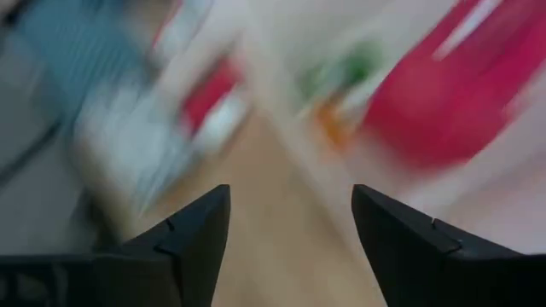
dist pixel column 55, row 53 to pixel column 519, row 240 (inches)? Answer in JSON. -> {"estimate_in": 27.2}
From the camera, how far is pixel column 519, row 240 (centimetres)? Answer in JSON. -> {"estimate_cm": 30.7}
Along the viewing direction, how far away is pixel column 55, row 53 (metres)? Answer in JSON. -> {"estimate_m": 0.445}
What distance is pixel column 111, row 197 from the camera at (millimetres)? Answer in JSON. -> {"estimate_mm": 415}
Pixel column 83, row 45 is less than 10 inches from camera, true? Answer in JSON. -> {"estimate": false}
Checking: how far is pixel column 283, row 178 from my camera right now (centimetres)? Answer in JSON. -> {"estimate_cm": 37.3}
